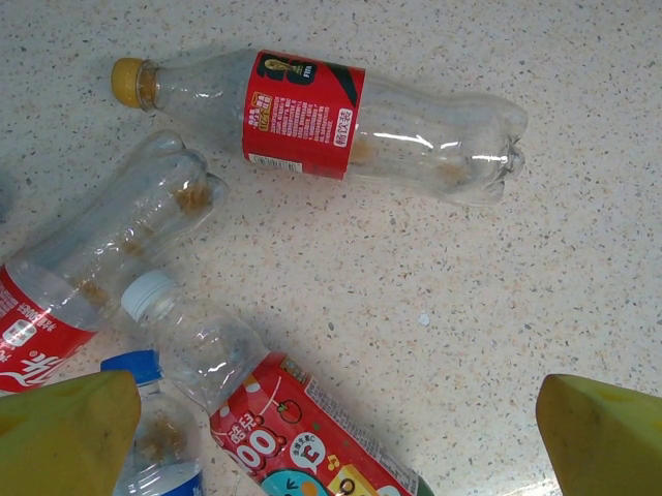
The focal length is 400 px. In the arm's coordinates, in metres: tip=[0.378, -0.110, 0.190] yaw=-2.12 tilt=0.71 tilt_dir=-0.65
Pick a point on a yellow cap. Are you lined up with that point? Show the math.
Yellow cap: at (127, 67)
Spot straight below the gripper: (316, 361)
Offset right in the picture ≈ -0.120 m
Offset up in the picture ≈ 0.175 m
Picture right, in the arm's axes = (cos(yaw), sin(yaw)) = (cos(-2.12), sin(-2.12)) = (-0.522, -0.853)
Picture up, in the arm's axes = (-sin(yaw), cos(yaw)) = (0.853, -0.522)
Move = offset right × picture right + offset up × picture up = -0.120 × (-0.522, -0.853) + 0.175 × (0.853, -0.522) = (0.212, 0.011) m
Target = tip + move = (0.378, -0.110) + (0.212, 0.011) = (0.590, -0.099) m
Length of the move = √(0.212² + 0.011²) = 0.212 m
Lined up (within 0.02 m)? 0.212 ≥ 0.02, so no
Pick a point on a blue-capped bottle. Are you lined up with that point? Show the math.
Blue-capped bottle: at (161, 465)
Spot straight below the gripper: (316, 361)
Offset right in the picture ≈ -0.081 m
Offset up in the picture ≈ -0.050 m
Picture right, in the arm's axes = (cos(yaw), sin(yaw)) = (cos(-2.12), sin(-2.12)) = (-0.522, -0.853)
Picture up, in the arm's axes = (-sin(yaw), cos(yaw)) = (0.853, -0.522)
Move = offset right × picture right + offset up × picture up = -0.081 × (-0.522, -0.853) + (-0.050) × (0.853, -0.522) = (0.000, 0.095) m
Target = tip + move = (0.378, -0.110) + (0.000, 0.095) = (0.378, -0.015) m
Length of the move = √(0.000² + 0.095²) = 0.095 m
Lined up (within 0.02 m)? 0.095 ≥ 0.02, so no
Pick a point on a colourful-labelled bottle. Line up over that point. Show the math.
Colourful-labelled bottle: at (300, 114)
Spot straight below the gripper: (316, 361)
Offset right in the picture ≈ -0.012 m
Offset up in the picture ≈ 0.137 m
Picture right, in the arm's axes = (cos(yaw), sin(yaw)) = (cos(-2.12), sin(-2.12)) = (-0.522, -0.853)
Picture up, in the arm's axes = (-sin(yaw), cos(yaw)) = (0.853, -0.522)
Move = offset right × picture right + offset up × picture up = -0.012 × (-0.522, -0.853) + 0.137 × (0.853, -0.522) = (0.123, -0.061) m
Target = tip + move = (0.378, -0.110) + (0.123, -0.061) = (0.501, -0.171) m
Length of the move = √(0.123² + (-0.061)²) = 0.137 m
Lined up already (within 0.02 m)? 0.137 ≥ 0.02, so no
